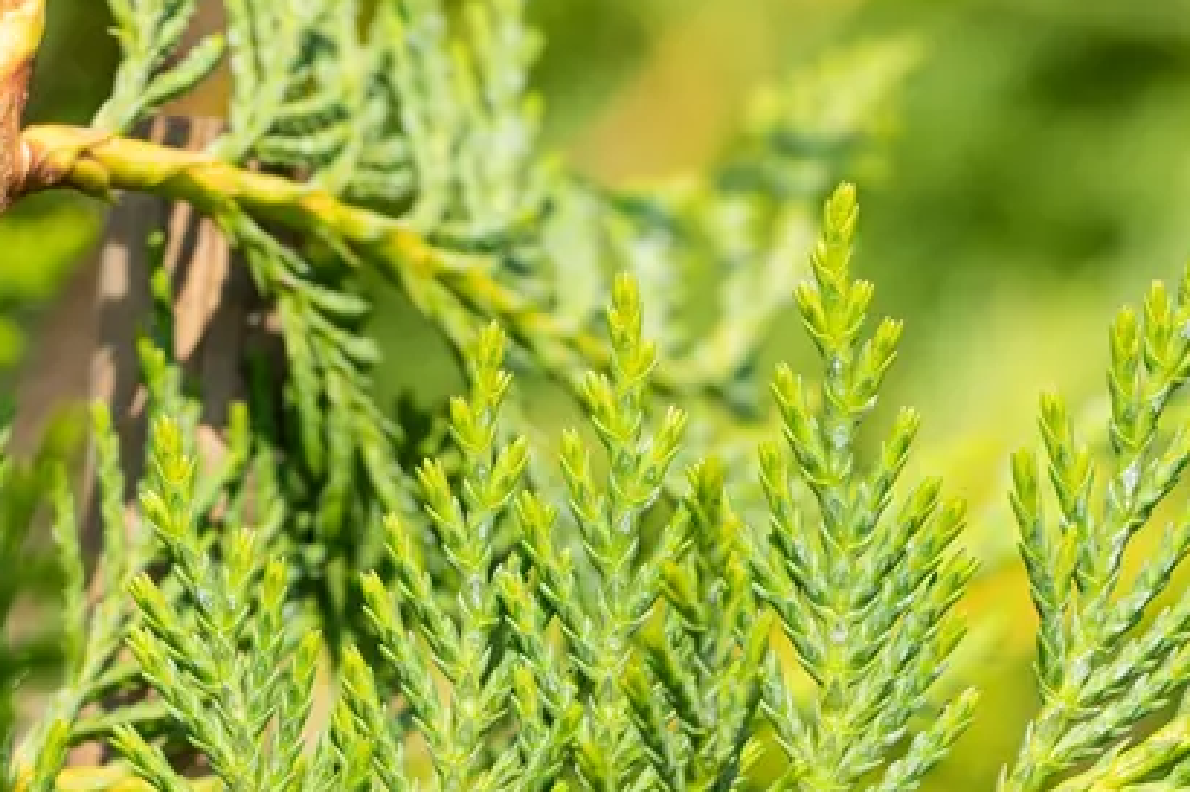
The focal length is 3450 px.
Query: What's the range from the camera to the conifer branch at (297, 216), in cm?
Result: Around 25.6 centimeters.
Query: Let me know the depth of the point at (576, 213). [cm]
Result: Its depth is about 29.1 centimeters.
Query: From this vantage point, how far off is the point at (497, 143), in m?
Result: Its depth is about 0.278 meters.
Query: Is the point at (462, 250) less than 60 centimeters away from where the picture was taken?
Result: yes
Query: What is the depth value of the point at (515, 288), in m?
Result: Roughly 0.272 meters.
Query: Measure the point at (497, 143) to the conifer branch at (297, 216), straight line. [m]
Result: I get 0.027 meters.
